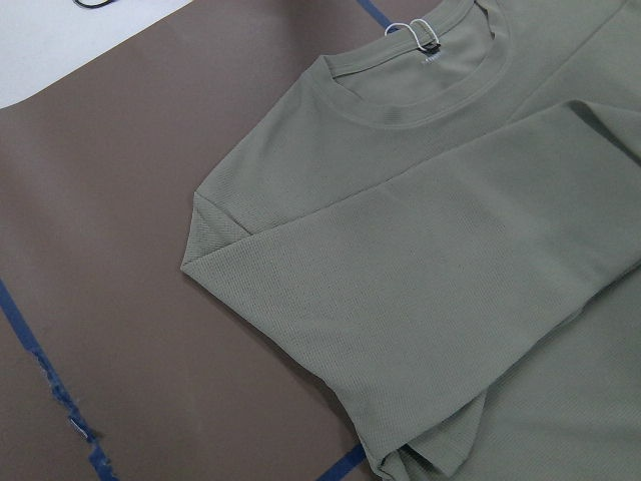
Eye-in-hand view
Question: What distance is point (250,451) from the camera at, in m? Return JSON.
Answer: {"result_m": 0.318}

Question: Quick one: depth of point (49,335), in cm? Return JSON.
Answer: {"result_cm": 34.3}

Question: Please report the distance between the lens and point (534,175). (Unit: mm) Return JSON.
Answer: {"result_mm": 378}

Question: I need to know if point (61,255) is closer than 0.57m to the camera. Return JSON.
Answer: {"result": true}

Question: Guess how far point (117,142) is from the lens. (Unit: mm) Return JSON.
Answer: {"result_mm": 394}

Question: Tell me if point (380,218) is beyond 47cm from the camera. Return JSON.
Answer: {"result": false}

